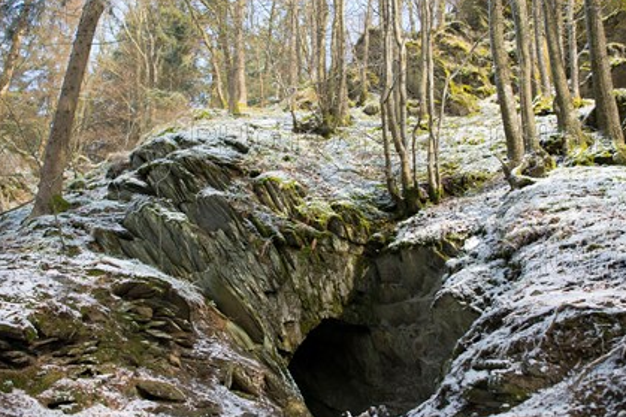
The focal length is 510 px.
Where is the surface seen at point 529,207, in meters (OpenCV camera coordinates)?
(3.04, -0.02, 7.07)

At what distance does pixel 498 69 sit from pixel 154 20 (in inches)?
712

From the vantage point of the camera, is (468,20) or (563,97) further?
(468,20)

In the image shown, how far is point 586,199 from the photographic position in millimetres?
6715

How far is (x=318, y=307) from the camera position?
337 inches

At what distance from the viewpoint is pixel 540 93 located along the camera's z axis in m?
15.5

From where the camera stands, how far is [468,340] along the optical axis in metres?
5.27

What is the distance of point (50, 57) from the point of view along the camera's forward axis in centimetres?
1852

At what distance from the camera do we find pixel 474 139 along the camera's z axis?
12.6 m

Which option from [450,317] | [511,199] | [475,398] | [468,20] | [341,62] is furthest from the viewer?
[468,20]

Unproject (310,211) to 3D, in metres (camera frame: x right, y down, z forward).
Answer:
(-0.05, 0.05, 9.19)

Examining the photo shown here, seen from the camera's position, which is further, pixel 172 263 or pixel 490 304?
pixel 172 263

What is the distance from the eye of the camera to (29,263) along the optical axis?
21.5 ft

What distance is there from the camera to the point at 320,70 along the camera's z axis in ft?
46.8

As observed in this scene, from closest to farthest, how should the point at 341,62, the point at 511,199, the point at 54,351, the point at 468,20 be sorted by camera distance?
the point at 54,351 < the point at 511,199 < the point at 341,62 < the point at 468,20

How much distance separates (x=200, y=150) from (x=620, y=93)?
30.0 feet

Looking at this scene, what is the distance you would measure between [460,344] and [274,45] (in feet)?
69.4

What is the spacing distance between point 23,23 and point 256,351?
7.17 meters

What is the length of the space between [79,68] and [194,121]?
6026 mm

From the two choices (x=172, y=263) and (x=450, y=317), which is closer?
(x=450, y=317)

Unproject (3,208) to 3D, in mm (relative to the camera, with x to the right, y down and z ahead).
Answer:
(-10090, -27, 17302)

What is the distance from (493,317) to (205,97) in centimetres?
2422

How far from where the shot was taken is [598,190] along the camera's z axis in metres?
6.94
